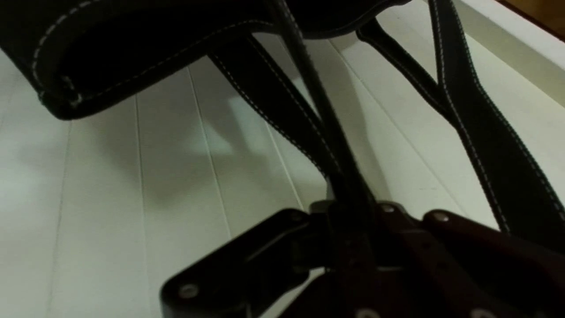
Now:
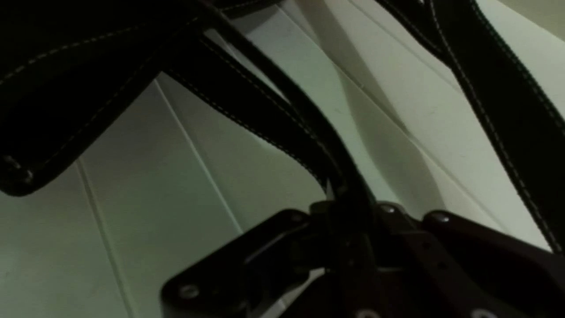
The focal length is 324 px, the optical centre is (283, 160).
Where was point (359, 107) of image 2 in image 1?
[352, 86]
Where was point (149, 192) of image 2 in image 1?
[227, 105]
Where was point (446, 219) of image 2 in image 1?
on the gripper
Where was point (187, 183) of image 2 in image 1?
[246, 104]
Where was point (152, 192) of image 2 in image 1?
[228, 105]
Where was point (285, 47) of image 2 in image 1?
[317, 51]
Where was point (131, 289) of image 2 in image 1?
[211, 139]
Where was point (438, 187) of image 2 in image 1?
[385, 130]
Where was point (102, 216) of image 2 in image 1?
[203, 110]
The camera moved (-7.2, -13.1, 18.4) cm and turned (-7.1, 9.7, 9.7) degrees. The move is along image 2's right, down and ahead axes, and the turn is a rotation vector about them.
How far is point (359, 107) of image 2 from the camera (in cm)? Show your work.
Match in image 1: (352, 86)
Lens distortion: small
Without the rotation = (352, 86) rotated by (7.1, -9.7, -9.7) degrees = (281, 38)
Shift in x = 281 - 359 = -78 px
Pixels from centre = 281 - 283 = -2 px
Depth = (focal length * move right - pixels from centre * move ahead) / shift = (324 * (-7.2) - (-2) * 18.4) / (-78) = (-2332.8 - (-36.8)) / (-78) = -2296 / (-78) = 29.4 cm
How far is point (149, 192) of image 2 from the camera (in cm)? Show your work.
Match in image 1: (227, 105)
Lens distortion: small
Without the rotation = (227, 105) rotated by (7.1, -9.7, -9.7) degrees = (153, 75)
Shift in y = 75 - 192 = -117 px
Pixels from centre = 75 - 160 = -85 px
Depth = (focal length * move down - pixels from centre * move ahead) / shift = (324 * (-13.1) - (-85) * 18.4) / (-117) = (-4244.4 - (-1564)) / (-117) = -2680.4 / (-117) = 22.9 cm
